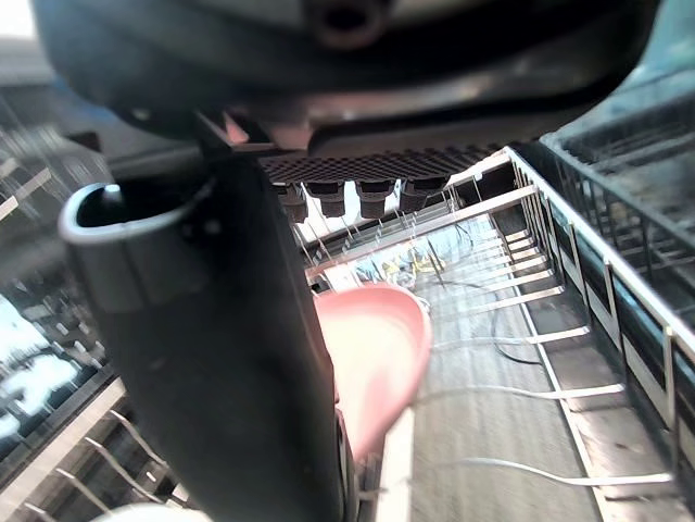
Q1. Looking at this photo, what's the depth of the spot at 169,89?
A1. ~4.2 centimetres.

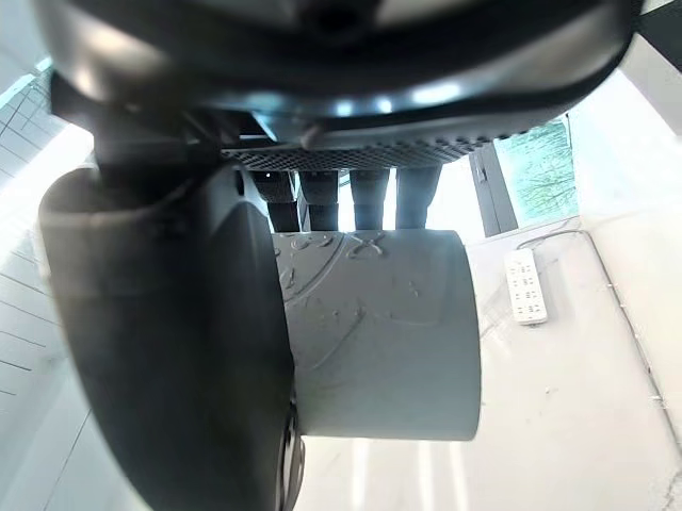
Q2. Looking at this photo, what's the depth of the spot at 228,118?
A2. ~5.7 centimetres.

